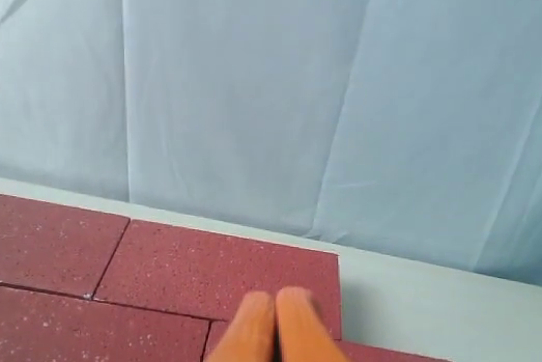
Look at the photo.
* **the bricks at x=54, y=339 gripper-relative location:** left 18.8 centimetres, down 19.7 centimetres and forward 26.7 centimetres
